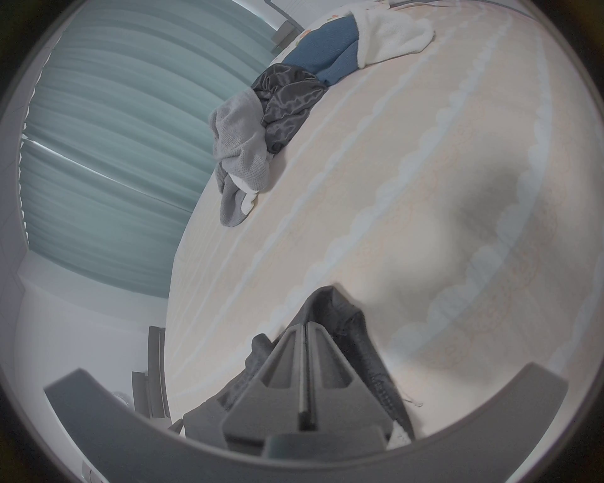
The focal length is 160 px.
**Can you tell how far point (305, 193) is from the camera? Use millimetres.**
Roughly 174 mm from the viewpoint.

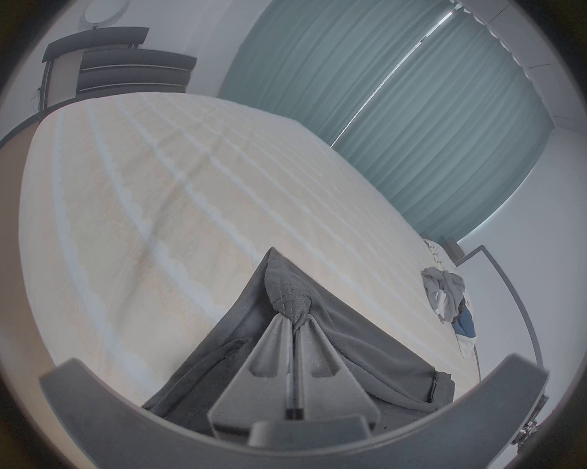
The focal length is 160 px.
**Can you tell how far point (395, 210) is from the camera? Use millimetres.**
Roughly 1040 mm from the viewpoint.

